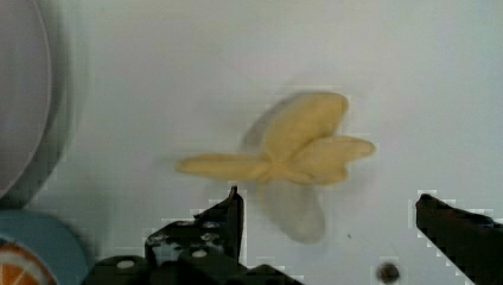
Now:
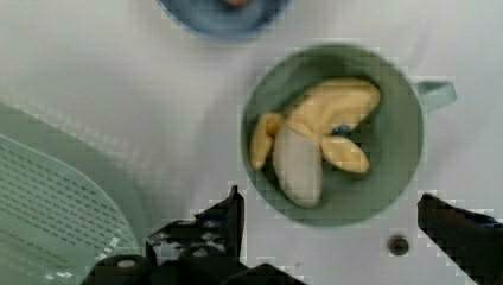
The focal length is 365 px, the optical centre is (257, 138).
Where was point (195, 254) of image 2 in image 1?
on the gripper
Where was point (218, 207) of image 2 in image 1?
on the gripper
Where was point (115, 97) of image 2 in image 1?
out of view
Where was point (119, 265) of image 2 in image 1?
on the gripper
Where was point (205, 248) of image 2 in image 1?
on the gripper
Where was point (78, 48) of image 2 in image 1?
out of view
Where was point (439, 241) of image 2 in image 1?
on the gripper
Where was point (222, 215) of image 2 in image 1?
on the gripper
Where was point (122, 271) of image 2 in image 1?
on the gripper
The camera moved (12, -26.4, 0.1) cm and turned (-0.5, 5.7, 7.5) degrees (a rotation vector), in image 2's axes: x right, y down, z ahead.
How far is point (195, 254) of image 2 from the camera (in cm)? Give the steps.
In image 1: it moves with the camera, so can't triangulate
Estimated depth ≈ 10.0 cm
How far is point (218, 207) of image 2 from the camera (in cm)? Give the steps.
In image 1: it moves with the camera, so can't triangulate
Estimated depth ≈ 13.8 cm
